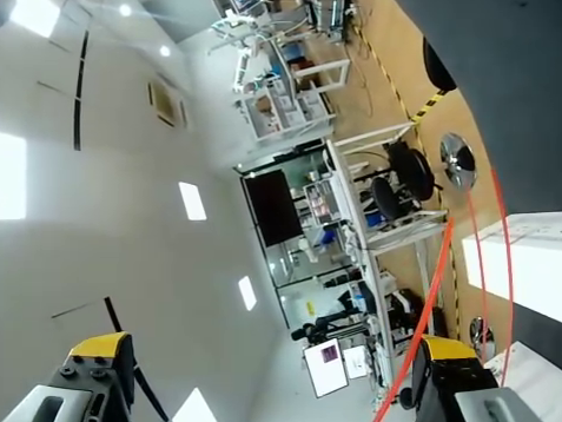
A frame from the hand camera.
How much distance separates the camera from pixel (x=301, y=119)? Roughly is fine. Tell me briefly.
I'd say 14 feet.
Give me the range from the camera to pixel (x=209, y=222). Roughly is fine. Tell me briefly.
Approximately 13 feet.
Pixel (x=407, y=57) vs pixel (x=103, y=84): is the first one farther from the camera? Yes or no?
no
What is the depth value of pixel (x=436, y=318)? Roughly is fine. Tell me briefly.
Looks like 7 feet.
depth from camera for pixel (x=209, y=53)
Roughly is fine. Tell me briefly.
It's 7 feet away.
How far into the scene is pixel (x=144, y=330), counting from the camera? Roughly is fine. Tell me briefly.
The depth is 6 feet.
